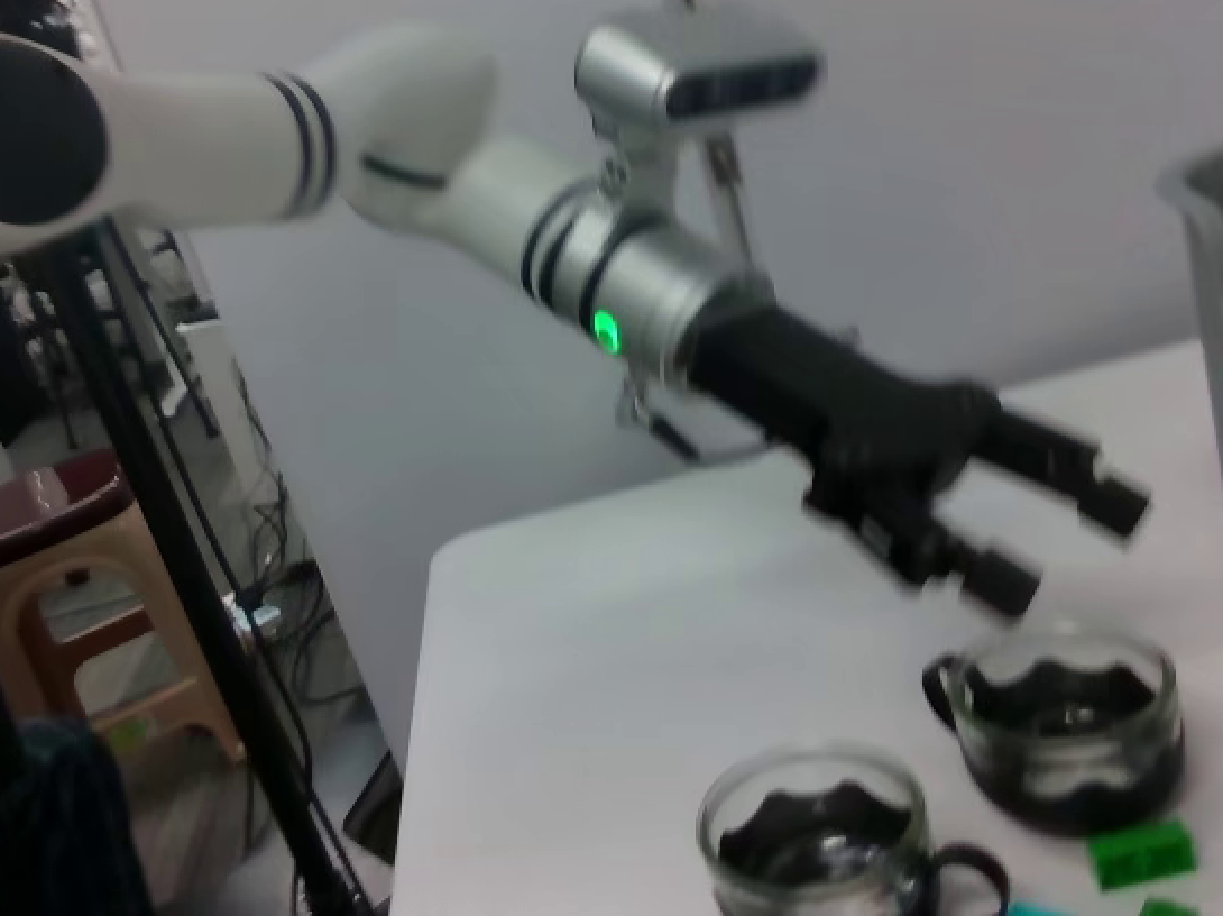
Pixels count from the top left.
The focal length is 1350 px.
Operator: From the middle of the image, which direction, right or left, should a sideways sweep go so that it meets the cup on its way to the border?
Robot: right
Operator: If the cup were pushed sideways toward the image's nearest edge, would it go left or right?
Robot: right
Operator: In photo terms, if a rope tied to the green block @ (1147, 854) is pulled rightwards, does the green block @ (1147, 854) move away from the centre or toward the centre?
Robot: away from the centre
